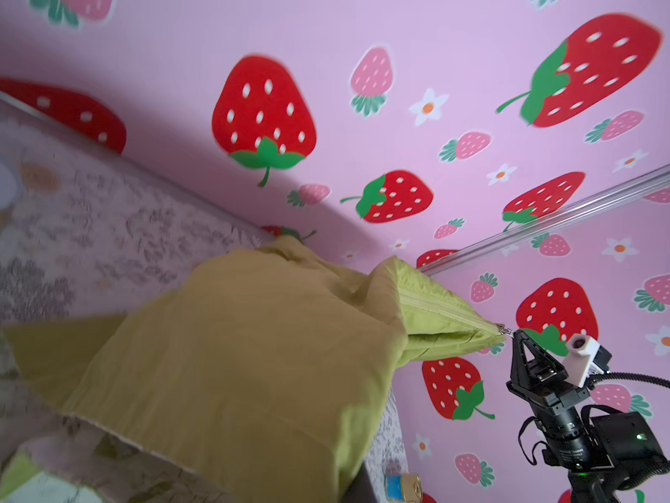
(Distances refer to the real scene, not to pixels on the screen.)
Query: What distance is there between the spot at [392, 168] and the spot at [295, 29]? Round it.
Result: Somewhere around 29 centimetres.
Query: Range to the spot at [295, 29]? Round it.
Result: Roughly 36 centimetres from the viewpoint.
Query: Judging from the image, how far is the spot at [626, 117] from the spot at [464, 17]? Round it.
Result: About 42 centimetres, straight-line.
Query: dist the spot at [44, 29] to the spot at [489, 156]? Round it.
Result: Looks like 70 centimetres.
